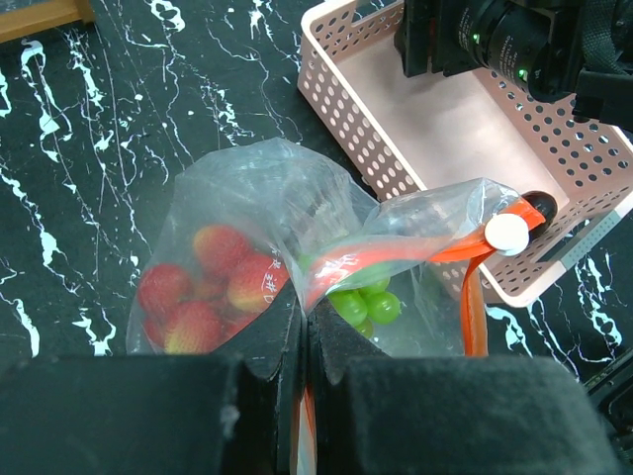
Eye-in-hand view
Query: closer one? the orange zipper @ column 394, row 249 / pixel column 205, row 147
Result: The orange zipper @ column 394, row 249, it seems.
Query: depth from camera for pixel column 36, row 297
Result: Looks like 30.5 cm.
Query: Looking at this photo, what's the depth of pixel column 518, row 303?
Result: Roughly 30.1 cm from the viewpoint.
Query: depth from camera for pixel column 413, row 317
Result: Around 36.4 cm.
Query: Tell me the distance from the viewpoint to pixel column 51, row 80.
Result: Around 34.4 cm.
